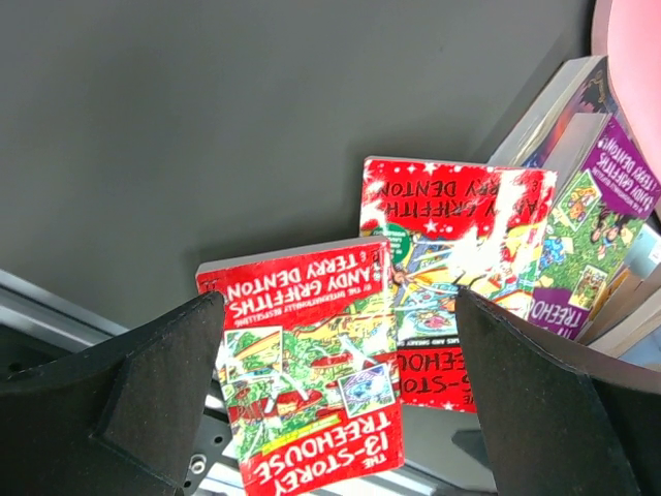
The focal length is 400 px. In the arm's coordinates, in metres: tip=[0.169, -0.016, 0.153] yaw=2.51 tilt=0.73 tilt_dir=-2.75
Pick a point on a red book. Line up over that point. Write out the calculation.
Red book: at (465, 224)
Where the gripper would land: (252, 227)
Error right in the picture ≈ 0.135 m
Error up in the picture ≈ 0.001 m
Picture right, in the arm's axes = (cos(yaw), sin(yaw)) = (cos(2.51), sin(2.51)) = (-0.807, 0.590)
Picture up, in the arm's axes = (-sin(yaw), cos(yaw)) = (-0.590, -0.807)
Move = error right × picture right + error up × picture up = 0.135 × (-0.807, 0.590) + 0.001 × (-0.590, -0.807) = (-0.110, 0.079) m
Goal = tip + move = (0.169, -0.016) + (-0.110, 0.079) = (0.059, 0.063) m
Distance to move = √((-0.110)² + 0.079²) = 0.135 m
Lined up to begin with (within 0.02 m)? 0.135 ≥ 0.02, so no
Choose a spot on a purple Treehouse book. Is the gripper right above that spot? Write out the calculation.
Purple Treehouse book: at (611, 193)
Where the gripper would land: (252, 227)
Error right in the picture ≈ 0.285 m
Error up in the picture ≈ 0.014 m
Picture right, in the arm's axes = (cos(yaw), sin(yaw)) = (cos(2.51), sin(2.51)) = (-0.807, 0.590)
Picture up, in the arm's axes = (-sin(yaw), cos(yaw)) = (-0.590, -0.807)
Move = error right × picture right + error up × picture up = 0.285 × (-0.807, 0.590) + 0.014 × (-0.590, -0.807) = (-0.238, 0.157) m
Goal = tip + move = (0.169, -0.016) + (-0.238, 0.157) = (-0.069, 0.141) m
Distance to move = √((-0.238)² + 0.157²) = 0.285 m
Lined up (within 0.02 m)? 0.285 ≥ 0.02, so no
